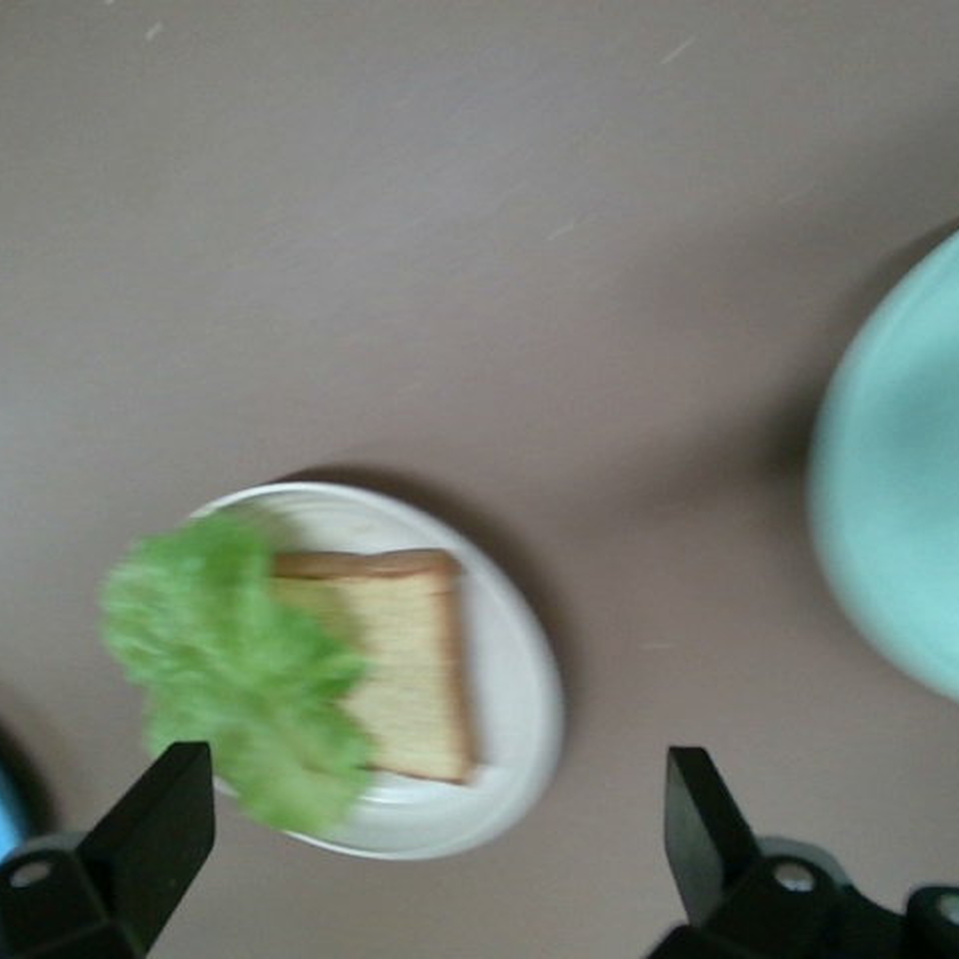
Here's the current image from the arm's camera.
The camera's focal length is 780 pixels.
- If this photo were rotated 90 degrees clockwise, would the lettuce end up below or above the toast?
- Above.
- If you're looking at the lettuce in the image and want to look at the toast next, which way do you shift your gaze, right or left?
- Right.
